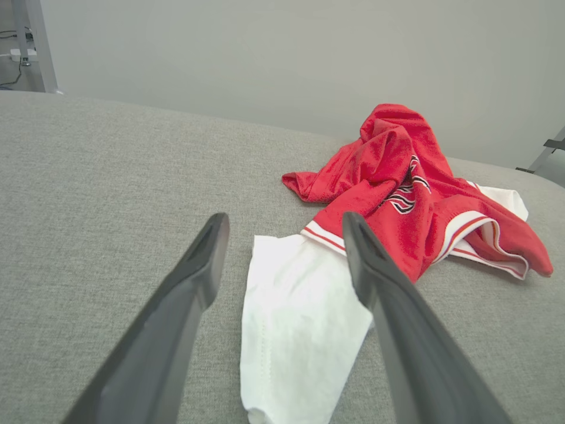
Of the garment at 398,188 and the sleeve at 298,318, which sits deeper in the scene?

garment

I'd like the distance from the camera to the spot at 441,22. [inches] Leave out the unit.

21

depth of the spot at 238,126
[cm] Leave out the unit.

39

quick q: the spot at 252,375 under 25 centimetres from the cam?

yep

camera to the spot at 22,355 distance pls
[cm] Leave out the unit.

14

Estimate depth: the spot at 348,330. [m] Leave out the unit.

0.17

